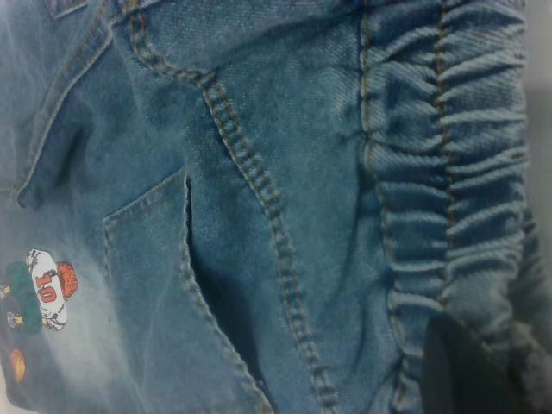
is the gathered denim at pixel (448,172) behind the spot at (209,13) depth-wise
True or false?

False.

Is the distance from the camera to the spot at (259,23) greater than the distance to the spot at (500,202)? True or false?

True.

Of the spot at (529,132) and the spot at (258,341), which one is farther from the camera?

The spot at (258,341).

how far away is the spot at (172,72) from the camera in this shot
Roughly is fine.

178 mm.

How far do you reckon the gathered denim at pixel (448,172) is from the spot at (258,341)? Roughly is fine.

108 mm.

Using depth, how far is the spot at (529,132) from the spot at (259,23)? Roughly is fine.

76 mm.

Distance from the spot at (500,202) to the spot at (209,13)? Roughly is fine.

94 mm.

